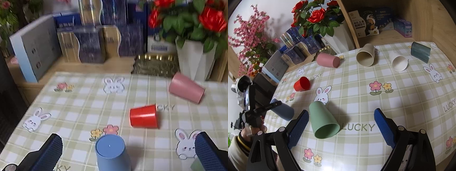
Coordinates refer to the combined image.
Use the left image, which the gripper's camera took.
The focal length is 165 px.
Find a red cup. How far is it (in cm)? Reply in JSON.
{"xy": [143, 116], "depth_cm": 39.7}
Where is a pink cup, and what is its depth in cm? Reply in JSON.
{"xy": [186, 87], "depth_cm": 47.7}
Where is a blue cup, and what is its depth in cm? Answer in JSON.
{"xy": [113, 158], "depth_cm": 25.7}
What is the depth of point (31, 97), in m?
0.72
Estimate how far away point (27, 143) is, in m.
0.39
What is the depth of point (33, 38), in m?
0.61
